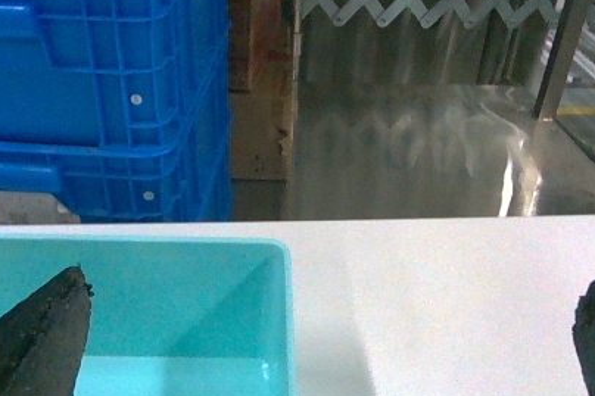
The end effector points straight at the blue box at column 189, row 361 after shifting 71mm to the left and 252mm down.
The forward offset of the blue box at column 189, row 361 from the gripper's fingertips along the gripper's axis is 203mm.
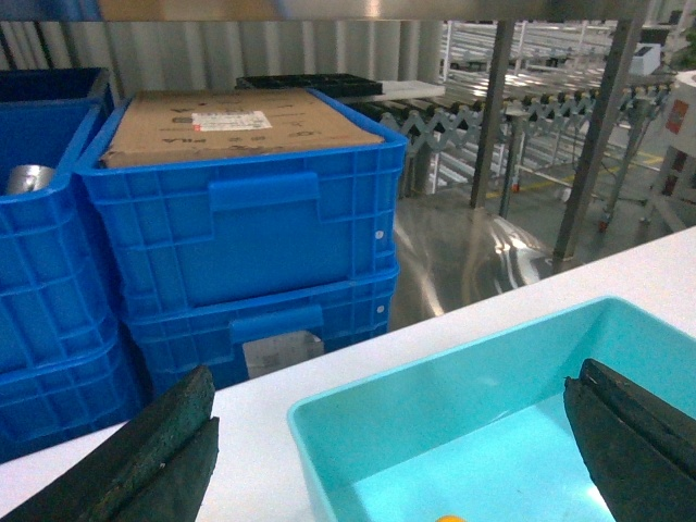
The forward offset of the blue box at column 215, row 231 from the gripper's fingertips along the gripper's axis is 323mm.
